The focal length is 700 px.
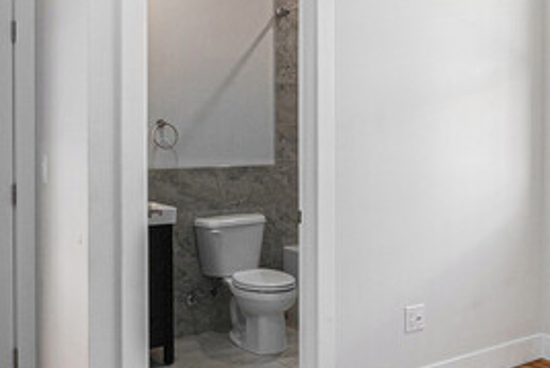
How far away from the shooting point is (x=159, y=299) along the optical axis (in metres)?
3.85

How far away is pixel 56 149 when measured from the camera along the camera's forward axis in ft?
9.77

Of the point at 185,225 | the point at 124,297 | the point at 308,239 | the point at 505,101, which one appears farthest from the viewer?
the point at 185,225

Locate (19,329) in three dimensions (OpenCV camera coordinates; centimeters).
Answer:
(-116, 66, 331)

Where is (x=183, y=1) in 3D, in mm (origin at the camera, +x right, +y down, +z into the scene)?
(-581, -1180, 4563)

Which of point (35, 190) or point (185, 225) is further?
point (185, 225)

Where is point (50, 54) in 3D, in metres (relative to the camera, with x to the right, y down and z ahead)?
(-0.95, -0.55, 3.07)

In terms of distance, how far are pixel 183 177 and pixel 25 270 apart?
143cm

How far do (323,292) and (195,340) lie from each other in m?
1.67

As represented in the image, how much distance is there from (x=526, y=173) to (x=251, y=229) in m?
1.69

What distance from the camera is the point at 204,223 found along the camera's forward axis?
4.38 meters

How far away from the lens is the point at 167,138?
4524 millimetres

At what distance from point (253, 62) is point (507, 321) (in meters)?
2.36

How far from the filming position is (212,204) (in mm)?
4648

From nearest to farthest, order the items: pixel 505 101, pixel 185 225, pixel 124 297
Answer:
pixel 124 297 → pixel 505 101 → pixel 185 225

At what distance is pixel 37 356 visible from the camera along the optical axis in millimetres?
3322

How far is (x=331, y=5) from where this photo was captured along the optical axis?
309cm

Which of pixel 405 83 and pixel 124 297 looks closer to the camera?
pixel 124 297

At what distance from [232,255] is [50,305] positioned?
1.47 m

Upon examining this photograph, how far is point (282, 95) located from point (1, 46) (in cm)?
208

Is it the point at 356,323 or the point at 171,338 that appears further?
the point at 171,338

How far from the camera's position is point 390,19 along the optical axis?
3.29 m

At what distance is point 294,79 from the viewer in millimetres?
4830
